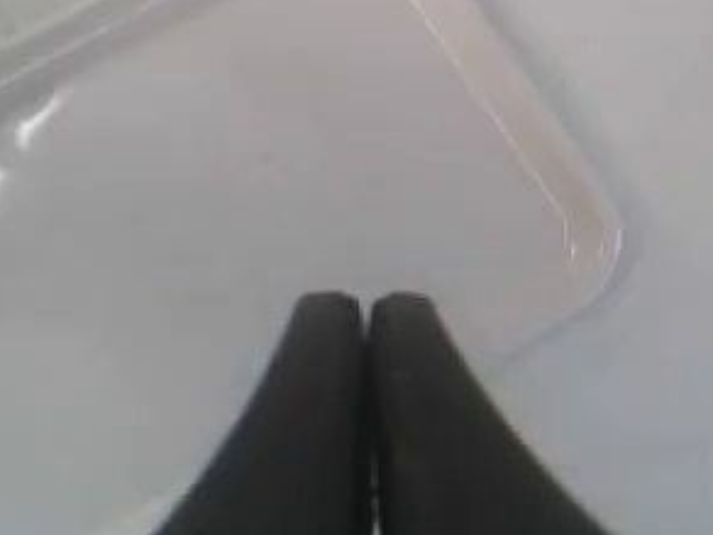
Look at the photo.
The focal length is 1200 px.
Input: Distance of the tray at (x=206, y=218) relative to point (x=125, y=321)?
Output: Approx. 5.0 cm.
Input: Let me know the depth of point (x=20, y=98).
Output: Approx. 48.4 cm.
Input: How far apart are point (x=172, y=257) and point (x=697, y=13) in real space, point to point?
Output: Approx. 23.6 cm.
Input: Let me check the distance from point (x=20, y=98) to point (x=662, y=453).
Output: Approx. 28.3 cm.
Input: How much distance separates the camera from the tray at (x=206, y=218)?
Output: Approx. 47.0 cm.
Input: distance from camera to point (x=125, y=321)?
Output: Approx. 45.9 cm.
Input: Where along the depth axis is point (x=172, y=257), counting from the camera?
Output: Approx. 46.6 cm.
Input: How far does point (x=347, y=189) lie from the point of view of this shot?
Output: Approx. 47.2 cm.
